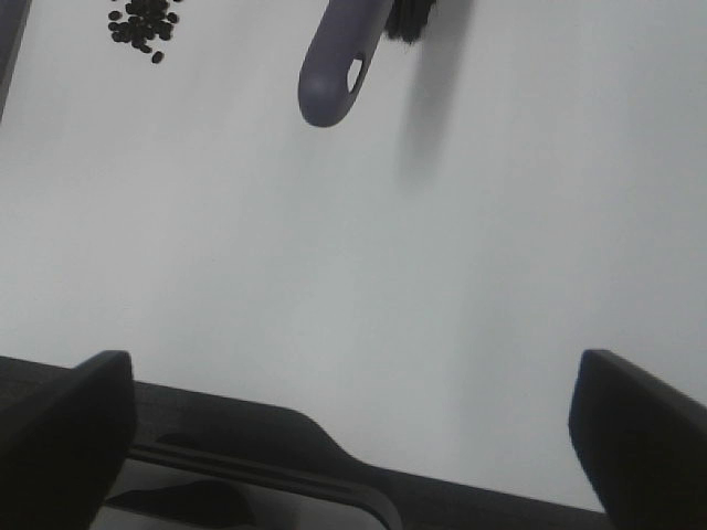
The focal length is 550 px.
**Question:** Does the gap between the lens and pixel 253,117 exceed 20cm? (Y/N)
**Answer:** Y

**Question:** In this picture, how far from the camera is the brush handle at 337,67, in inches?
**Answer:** 10.4in

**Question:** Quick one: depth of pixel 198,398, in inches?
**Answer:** 15.4in

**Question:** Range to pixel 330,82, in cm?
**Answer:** 26.3cm

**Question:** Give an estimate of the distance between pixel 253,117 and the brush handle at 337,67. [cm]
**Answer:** 17.8cm

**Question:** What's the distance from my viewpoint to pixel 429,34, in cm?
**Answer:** 41.6cm

